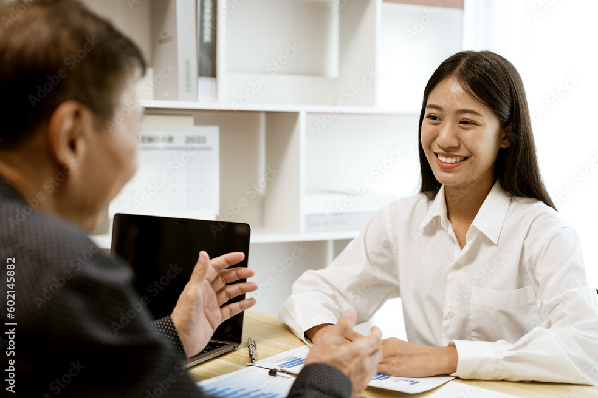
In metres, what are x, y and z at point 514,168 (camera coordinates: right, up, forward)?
(0.56, 0.08, 1.38)

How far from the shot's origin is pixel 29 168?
0.60m

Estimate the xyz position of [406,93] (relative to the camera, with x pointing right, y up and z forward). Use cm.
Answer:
(46, 45, 228)

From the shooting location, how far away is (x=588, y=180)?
1.97 metres

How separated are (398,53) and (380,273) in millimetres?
1102

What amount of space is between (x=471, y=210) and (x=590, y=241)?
32.0 inches

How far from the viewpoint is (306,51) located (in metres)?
2.13

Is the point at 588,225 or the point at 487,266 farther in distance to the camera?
the point at 588,225

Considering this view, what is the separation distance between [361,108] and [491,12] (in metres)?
0.81

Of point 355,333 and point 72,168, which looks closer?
point 72,168

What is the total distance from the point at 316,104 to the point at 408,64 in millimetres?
461

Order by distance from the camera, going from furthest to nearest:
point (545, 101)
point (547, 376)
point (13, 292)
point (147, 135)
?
point (545, 101), point (147, 135), point (547, 376), point (13, 292)

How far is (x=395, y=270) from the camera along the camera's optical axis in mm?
1579

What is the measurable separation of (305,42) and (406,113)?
19.6 inches

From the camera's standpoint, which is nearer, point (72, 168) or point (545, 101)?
point (72, 168)

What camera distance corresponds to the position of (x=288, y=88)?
2.09m

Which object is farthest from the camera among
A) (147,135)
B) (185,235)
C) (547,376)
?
(147,135)

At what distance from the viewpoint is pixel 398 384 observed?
3.39ft

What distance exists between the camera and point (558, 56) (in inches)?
80.2

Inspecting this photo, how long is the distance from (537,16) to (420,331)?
55.4 inches

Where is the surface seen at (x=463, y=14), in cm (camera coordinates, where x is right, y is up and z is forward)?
(72, 80, 232)

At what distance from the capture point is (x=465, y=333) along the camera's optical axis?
136cm

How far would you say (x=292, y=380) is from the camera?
1062mm
